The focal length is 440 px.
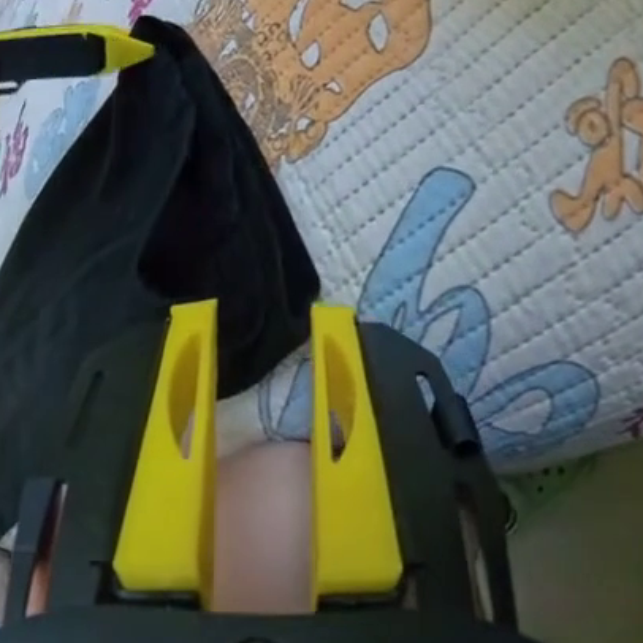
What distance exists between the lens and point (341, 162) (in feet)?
0.641

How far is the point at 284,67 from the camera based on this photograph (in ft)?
0.717

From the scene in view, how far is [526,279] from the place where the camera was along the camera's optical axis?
0.525 feet

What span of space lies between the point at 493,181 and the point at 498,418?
99 mm

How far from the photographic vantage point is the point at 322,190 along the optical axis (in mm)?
200

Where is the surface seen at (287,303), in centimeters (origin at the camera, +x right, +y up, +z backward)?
(-1.6, 0.8, -20.6)

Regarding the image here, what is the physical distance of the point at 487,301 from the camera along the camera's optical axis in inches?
6.62

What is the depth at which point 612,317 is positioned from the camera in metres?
0.150

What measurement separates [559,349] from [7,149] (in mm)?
705

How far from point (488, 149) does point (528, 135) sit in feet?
0.055

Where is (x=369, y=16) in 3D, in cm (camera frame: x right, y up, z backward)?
(2.7, 15.0, -19.1)

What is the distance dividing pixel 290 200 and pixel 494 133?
99mm

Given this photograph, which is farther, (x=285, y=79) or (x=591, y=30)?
(x=285, y=79)

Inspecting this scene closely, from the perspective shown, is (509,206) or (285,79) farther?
(285,79)

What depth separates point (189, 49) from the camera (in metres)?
0.257

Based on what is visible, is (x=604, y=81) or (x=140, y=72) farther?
(x=140, y=72)

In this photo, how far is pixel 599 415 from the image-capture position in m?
0.172

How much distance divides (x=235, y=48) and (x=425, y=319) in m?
0.202

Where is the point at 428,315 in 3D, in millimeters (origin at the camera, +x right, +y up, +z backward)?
(43, 2, -179)

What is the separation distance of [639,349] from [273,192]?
0.580 ft

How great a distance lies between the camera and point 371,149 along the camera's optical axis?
0.617 ft
